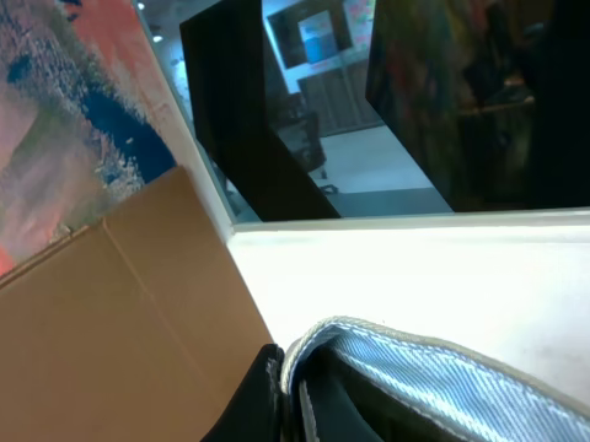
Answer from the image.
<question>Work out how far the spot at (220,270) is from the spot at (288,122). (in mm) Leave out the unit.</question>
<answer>393</answer>
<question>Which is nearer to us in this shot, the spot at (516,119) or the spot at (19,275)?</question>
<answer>spot at (516,119)</answer>
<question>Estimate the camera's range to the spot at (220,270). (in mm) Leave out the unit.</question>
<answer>928</answer>
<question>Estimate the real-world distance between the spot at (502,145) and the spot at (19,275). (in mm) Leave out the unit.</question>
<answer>741</answer>
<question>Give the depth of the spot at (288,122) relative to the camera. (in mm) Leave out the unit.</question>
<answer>724</answer>
